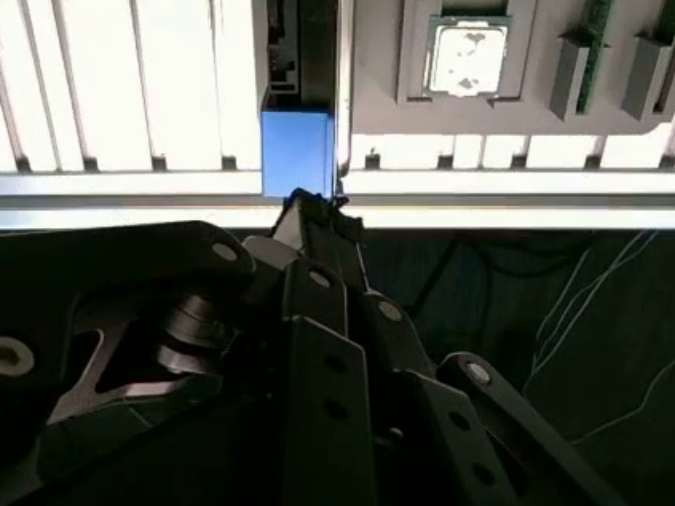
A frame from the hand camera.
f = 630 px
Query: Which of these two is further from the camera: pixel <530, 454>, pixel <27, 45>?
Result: Of pixel <530, 454> and pixel <27, 45>, the camera is farther from pixel <27, 45>.
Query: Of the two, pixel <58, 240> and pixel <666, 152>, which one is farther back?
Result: Comparing pixel <58, 240> with pixel <666, 152>, the object at greater depth is pixel <666, 152>.
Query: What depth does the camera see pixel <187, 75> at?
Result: The camera depth at pixel <187, 75> is 32.7 centimetres.
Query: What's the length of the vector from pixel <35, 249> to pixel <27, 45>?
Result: Pixel <35, 249> and pixel <27, 45> sit about 27.7 centimetres from each other.
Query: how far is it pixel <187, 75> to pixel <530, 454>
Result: Between pixel <187, 75> and pixel <530, 454>, the distance is 27.5 centimetres.
